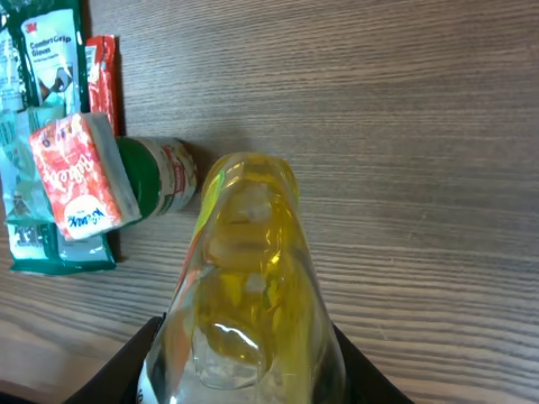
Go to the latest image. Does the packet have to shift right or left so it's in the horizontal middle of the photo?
Right.
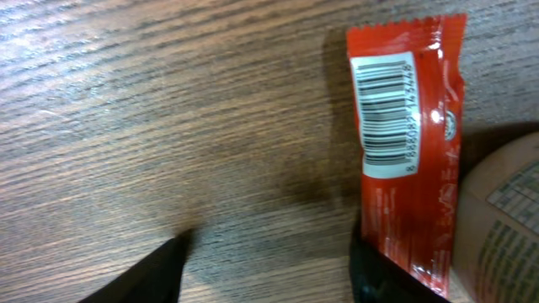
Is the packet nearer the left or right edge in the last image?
Right.
